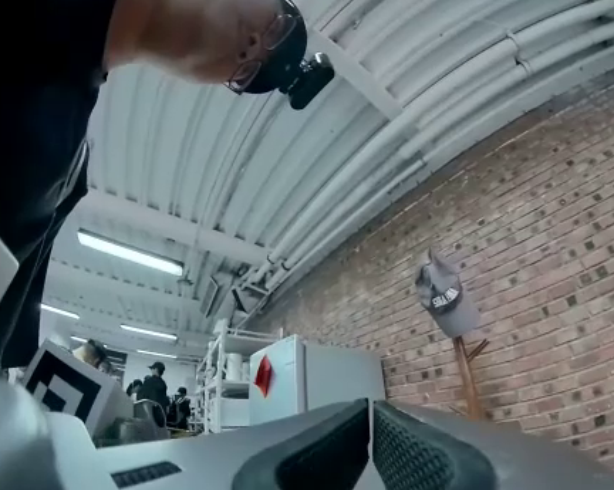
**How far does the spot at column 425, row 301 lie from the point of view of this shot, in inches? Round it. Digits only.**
21

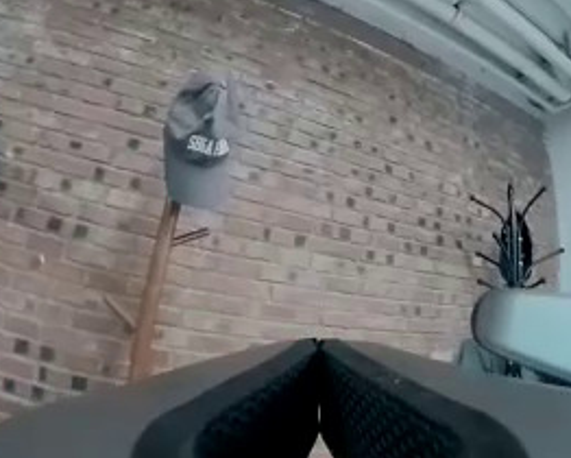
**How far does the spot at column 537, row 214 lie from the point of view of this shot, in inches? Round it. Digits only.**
64

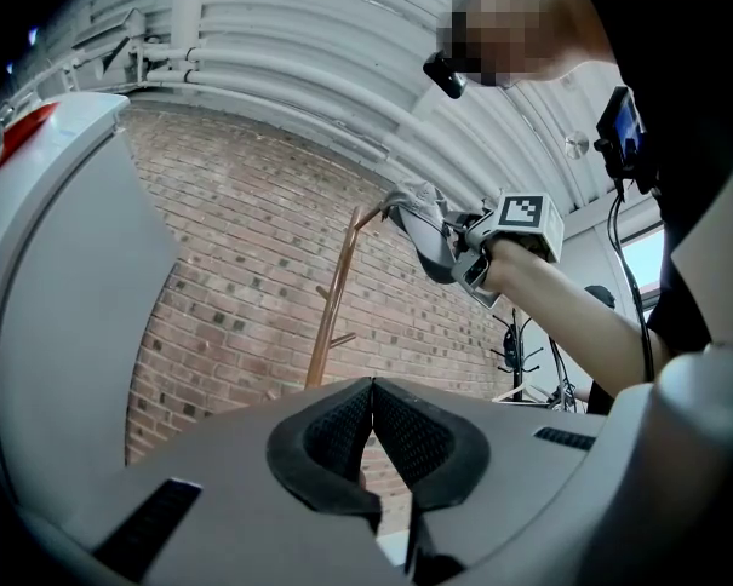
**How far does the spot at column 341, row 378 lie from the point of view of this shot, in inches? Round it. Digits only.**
27

